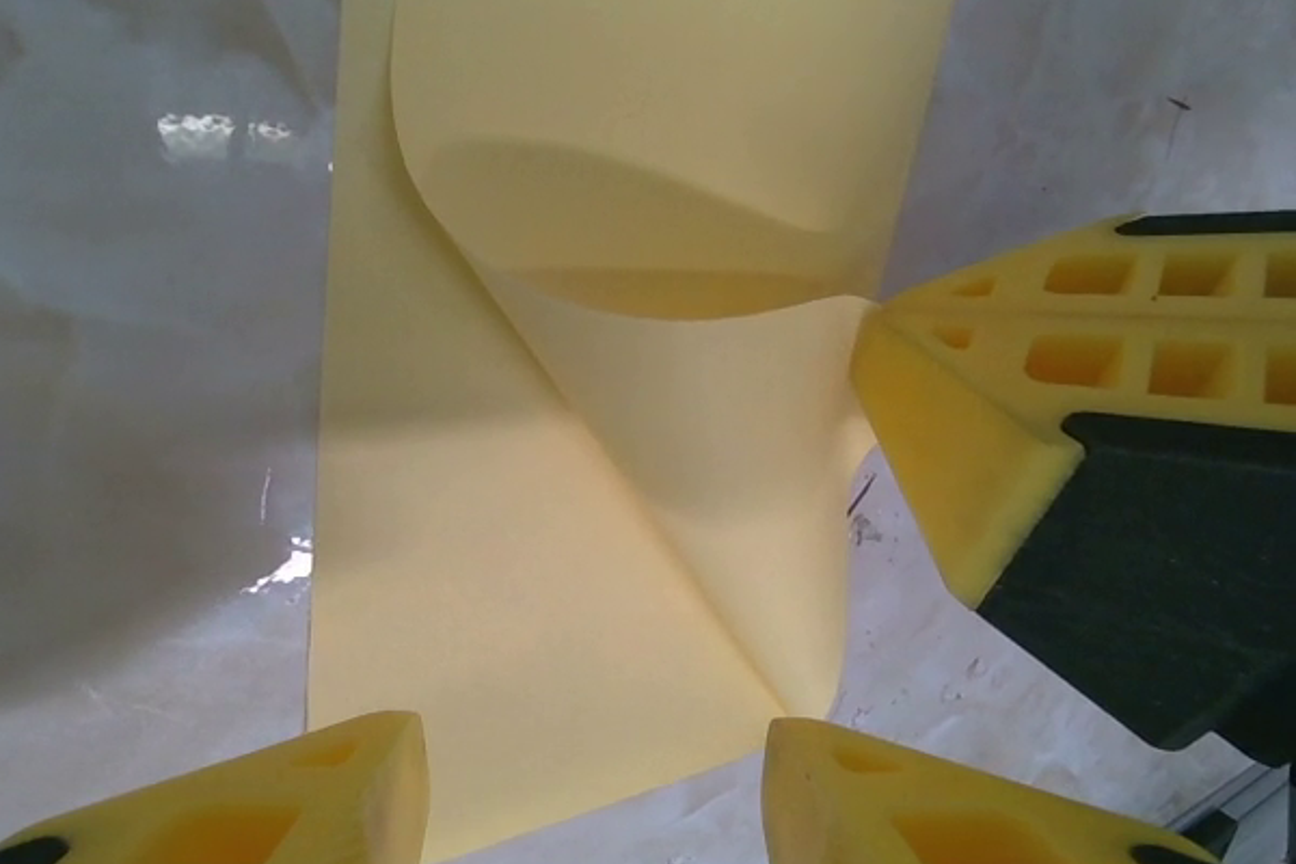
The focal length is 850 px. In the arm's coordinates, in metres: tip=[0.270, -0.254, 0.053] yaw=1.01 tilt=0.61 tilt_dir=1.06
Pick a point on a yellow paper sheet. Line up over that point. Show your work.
Yellow paper sheet: at (651, 124)
Going straight down, the gripper lands at: (443, 592)
Error right in the image ≈ 0.034 m
Error up in the image ≈ 0.062 m
Image right, in the arm's axes = (cos(yaw), sin(yaw)) = (cos(1.01), sin(1.01)) = (0.532, 0.847)
Image up, in the arm's axes = (-sin(yaw), cos(yaw)) = (-0.847, 0.532)
Move = error right · image right + error up · image up = 0.034 · (0.532, 0.847) + 0.062 · (-0.847, 0.532) = (-0.034, 0.062) m
Goal = tip + move = (0.270, -0.254) + (-0.034, 0.062) = (0.236, -0.192) m
Length of the move = √((-0.034)² + 0.062²) = 0.071 m
Already lined up (within 0.02 m)? 0.071 ≥ 0.02, so no
